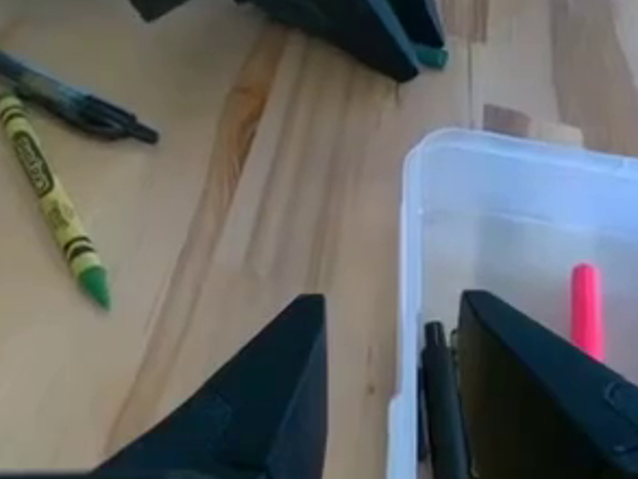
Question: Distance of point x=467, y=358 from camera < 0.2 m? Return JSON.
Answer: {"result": true}

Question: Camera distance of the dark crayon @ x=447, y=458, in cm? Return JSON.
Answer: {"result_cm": 20}

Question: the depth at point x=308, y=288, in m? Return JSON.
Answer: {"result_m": 0.23}

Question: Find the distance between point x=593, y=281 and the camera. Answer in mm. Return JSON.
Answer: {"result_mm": 241}

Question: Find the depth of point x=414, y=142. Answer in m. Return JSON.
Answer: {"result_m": 0.28}

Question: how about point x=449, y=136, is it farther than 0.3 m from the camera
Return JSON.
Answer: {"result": false}

